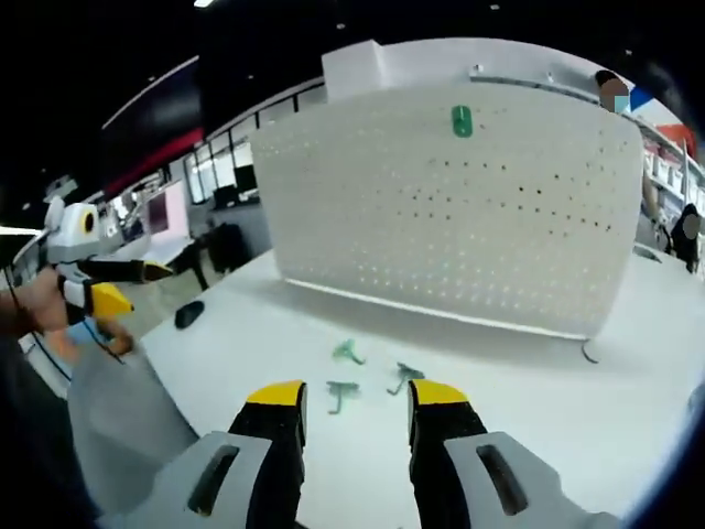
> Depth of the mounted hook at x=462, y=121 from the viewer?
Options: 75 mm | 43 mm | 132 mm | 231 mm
231 mm
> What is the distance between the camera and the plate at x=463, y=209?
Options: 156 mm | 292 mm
292 mm
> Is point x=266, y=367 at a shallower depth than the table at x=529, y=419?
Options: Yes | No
No
